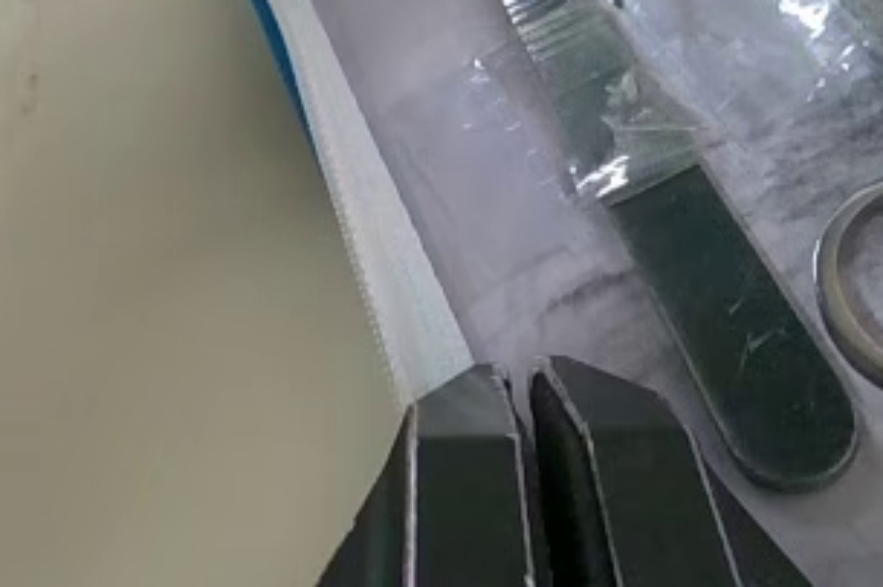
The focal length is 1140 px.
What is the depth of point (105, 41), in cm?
21.4
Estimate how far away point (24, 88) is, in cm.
21.4
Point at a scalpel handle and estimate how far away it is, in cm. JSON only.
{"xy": [658, 203], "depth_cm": 11.8}
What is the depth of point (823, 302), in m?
0.11
